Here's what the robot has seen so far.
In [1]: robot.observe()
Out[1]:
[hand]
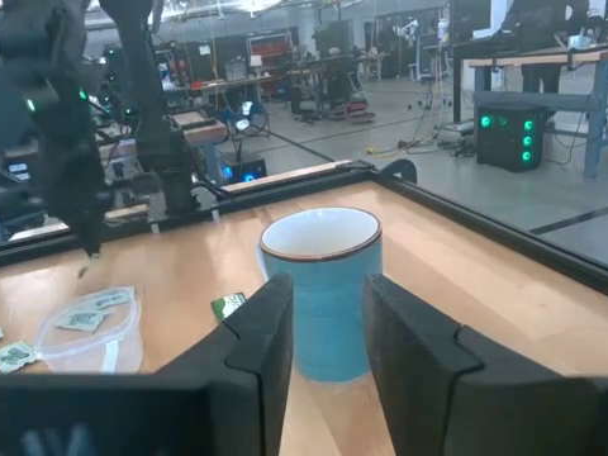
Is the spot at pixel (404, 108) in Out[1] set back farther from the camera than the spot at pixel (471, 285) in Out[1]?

yes

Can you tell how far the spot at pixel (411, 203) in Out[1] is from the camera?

67.8 centimetres

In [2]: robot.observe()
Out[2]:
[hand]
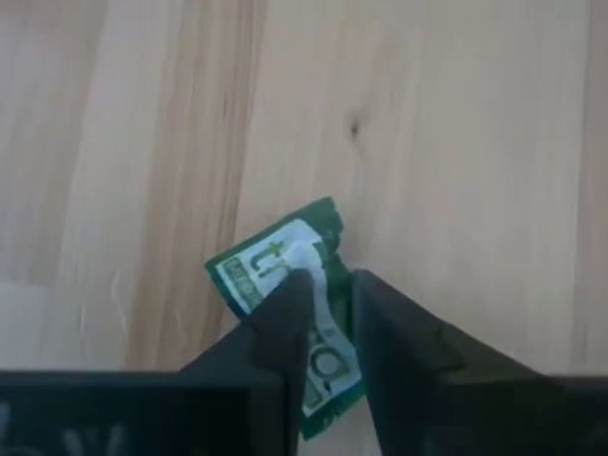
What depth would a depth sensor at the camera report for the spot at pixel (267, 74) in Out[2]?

11.0 centimetres

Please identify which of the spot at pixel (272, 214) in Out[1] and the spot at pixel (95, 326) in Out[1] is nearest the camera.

the spot at pixel (95, 326) in Out[1]

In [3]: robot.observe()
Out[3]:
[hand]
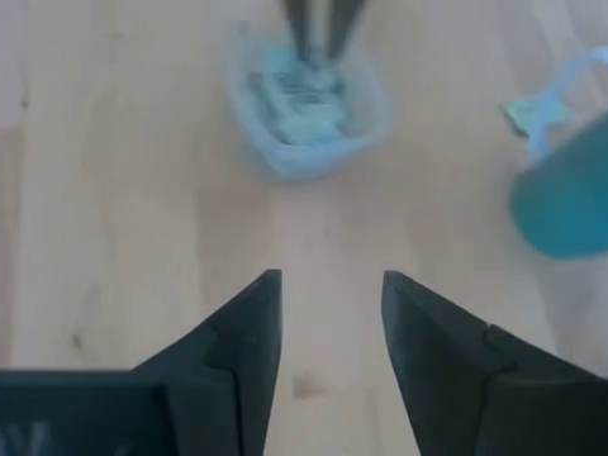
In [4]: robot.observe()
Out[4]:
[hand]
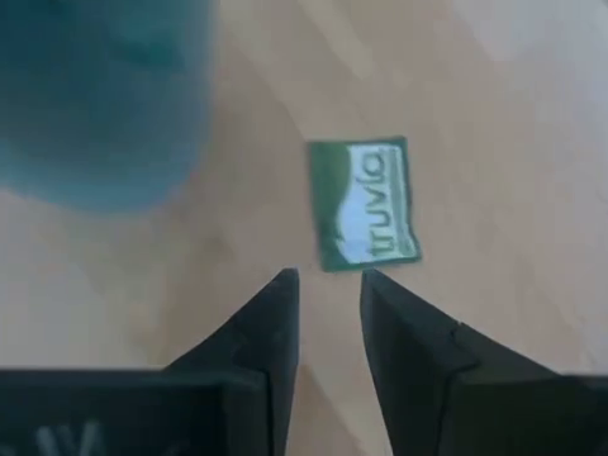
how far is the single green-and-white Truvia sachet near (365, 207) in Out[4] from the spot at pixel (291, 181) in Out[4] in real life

3.1 centimetres

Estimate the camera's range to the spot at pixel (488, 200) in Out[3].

30.9 centimetres

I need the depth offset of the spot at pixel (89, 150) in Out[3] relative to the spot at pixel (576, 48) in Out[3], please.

-16.4 centimetres

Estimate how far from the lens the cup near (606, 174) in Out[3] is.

23.8 centimetres

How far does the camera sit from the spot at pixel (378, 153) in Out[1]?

410.1 centimetres

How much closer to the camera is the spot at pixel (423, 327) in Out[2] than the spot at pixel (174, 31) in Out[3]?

20.8 centimetres

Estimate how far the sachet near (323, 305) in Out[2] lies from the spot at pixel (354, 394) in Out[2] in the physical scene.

2.3 centimetres

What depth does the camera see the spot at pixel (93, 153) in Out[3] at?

23.8 centimetres

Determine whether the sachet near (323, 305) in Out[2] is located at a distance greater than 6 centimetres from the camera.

yes

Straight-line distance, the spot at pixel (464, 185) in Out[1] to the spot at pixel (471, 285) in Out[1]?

301.5 centimetres

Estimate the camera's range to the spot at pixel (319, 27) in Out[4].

18.0 centimetres

